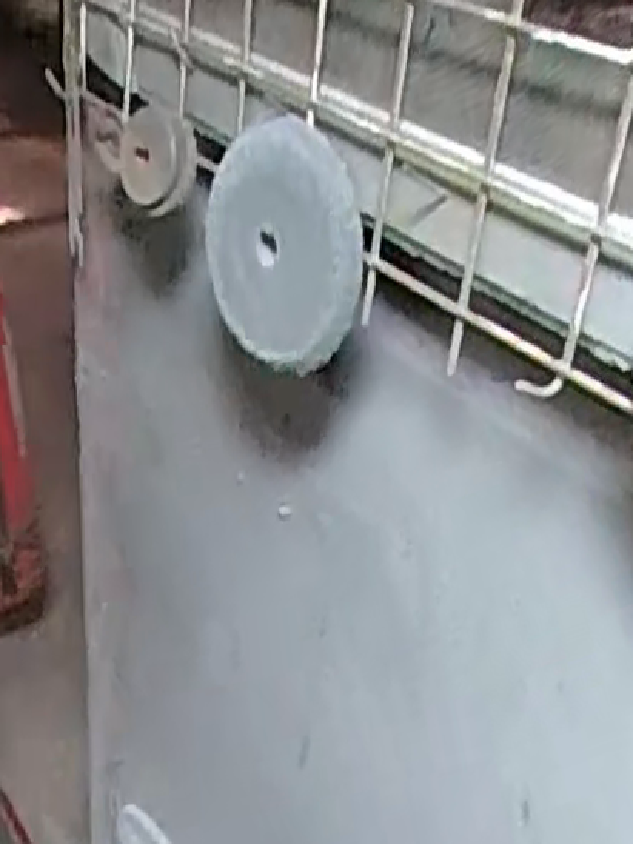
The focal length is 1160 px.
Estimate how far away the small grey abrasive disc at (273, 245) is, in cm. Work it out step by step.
Edge pixels: (285, 115), (285, 373)
True size ≈ 12.5 cm
Apparent size = 373 - 115 = 258 px
Depth = focal length × true size / apparent size = 1160 × 12.5 / 258 = 56.2 cm
